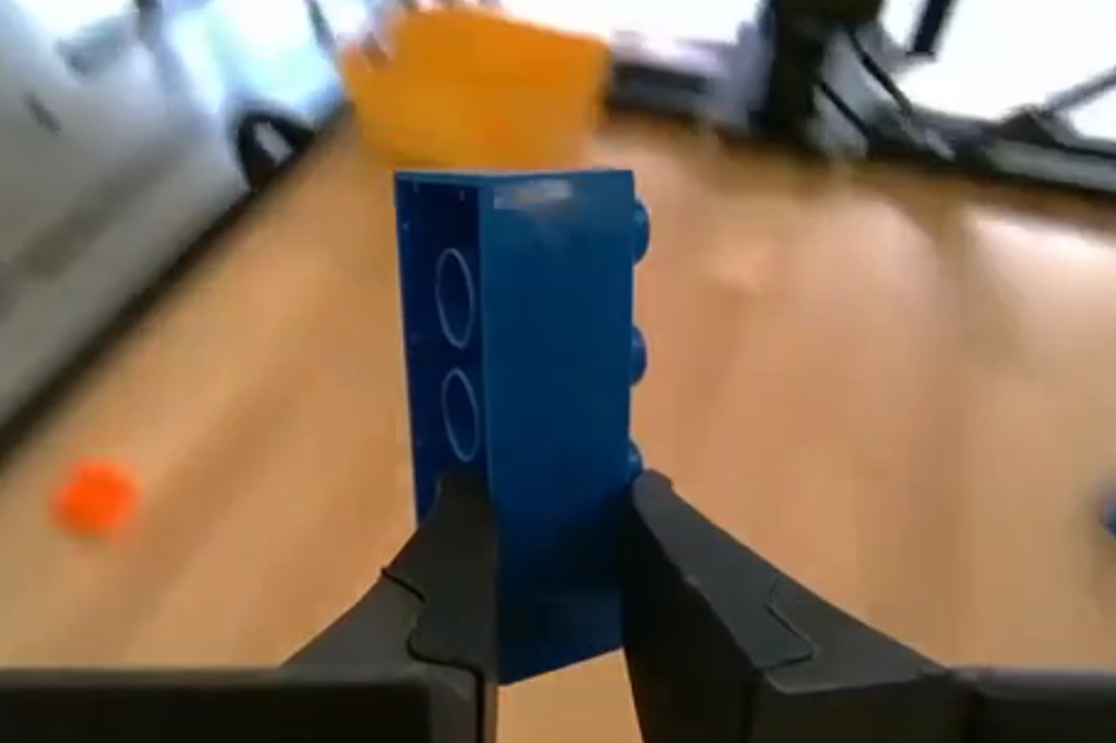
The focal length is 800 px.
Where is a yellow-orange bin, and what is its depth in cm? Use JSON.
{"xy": [478, 89], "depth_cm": 68.6}
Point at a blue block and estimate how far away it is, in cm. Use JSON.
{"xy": [519, 242], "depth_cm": 9.1}
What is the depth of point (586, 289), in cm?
9.4
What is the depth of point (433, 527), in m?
0.090
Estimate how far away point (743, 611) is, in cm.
7.0
